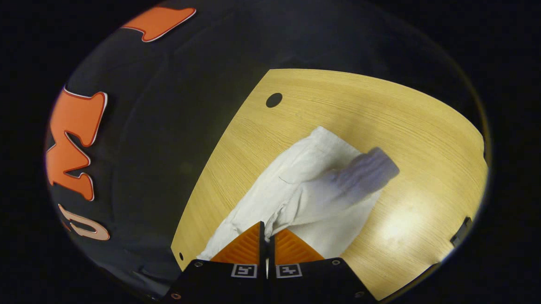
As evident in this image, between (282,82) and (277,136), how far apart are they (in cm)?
21.9

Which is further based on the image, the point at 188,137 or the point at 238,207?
the point at 188,137

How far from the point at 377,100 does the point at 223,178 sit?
1.400ft

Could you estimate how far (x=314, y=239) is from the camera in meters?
0.167

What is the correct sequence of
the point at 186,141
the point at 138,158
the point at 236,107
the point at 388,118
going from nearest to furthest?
the point at 388,118, the point at 138,158, the point at 186,141, the point at 236,107

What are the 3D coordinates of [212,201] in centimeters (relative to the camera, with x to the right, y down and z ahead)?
(-16.9, 16.3, 39.2)

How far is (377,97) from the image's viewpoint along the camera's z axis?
0.700 ft

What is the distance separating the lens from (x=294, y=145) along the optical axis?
274 millimetres

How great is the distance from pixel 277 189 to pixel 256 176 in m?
0.072

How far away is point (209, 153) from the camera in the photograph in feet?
1.615

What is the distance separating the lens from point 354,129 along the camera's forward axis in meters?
0.227

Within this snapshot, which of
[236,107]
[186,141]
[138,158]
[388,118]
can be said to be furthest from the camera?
[236,107]

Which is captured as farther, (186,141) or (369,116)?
(186,141)

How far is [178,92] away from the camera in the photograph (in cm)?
30.5

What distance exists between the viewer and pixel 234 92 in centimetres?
44.7

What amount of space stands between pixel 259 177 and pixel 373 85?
329 mm

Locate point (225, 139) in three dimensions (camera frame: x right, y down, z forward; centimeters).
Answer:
(-14.8, -4.8, 47.3)

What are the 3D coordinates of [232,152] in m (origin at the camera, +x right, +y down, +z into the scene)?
(-0.109, 0.002, 0.418)

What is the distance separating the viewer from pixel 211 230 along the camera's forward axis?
1.150 feet

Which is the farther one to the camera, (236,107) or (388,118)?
(236,107)

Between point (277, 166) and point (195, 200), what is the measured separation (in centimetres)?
37.6

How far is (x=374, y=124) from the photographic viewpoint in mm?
206

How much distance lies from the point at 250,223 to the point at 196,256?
0.304m
